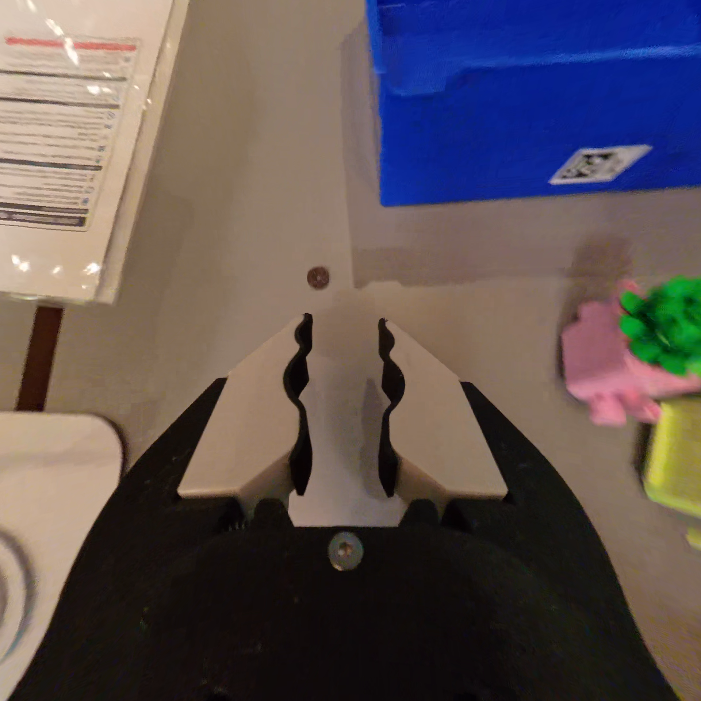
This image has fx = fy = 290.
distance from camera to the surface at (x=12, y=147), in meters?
0.235
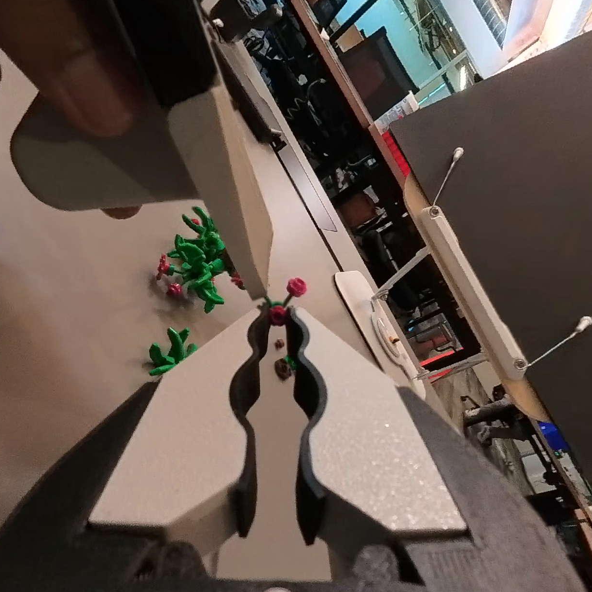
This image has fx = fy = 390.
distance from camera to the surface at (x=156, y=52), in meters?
0.087
